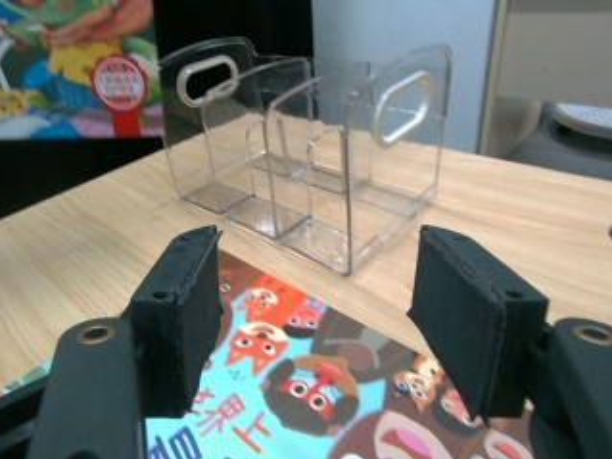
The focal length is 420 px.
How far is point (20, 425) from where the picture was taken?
0.061m

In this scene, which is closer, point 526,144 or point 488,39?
point 488,39

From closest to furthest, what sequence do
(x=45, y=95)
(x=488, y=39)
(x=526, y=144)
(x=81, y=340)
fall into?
(x=81, y=340) → (x=45, y=95) → (x=488, y=39) → (x=526, y=144)

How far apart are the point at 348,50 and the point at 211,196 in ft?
4.773

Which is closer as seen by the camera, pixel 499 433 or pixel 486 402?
pixel 486 402

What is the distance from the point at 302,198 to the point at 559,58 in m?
1.254

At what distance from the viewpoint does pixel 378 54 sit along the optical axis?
5.305 feet

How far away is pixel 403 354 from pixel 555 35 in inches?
54.93

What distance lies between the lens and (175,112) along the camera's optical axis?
1.331 ft

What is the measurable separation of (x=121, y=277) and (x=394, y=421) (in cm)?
27.4

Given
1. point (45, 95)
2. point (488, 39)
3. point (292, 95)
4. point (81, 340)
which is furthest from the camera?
point (488, 39)

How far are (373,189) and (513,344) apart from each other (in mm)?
244

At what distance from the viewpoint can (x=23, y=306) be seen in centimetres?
33.7

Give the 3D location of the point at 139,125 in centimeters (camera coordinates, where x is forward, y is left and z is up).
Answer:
(27.4, 11.3, 7.0)

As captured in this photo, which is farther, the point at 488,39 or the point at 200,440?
the point at 488,39

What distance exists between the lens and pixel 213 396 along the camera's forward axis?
7.41 inches

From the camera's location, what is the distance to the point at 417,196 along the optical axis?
37.9 cm

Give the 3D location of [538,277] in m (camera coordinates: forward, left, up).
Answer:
(0.310, -0.168, -0.035)

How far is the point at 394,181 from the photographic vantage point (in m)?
0.333

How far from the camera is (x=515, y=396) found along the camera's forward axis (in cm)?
7.7

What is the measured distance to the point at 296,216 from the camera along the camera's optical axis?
15.39 inches

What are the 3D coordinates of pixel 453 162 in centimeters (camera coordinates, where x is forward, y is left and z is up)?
(47.6, -16.5, 7.5)

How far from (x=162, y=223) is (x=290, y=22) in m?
1.270
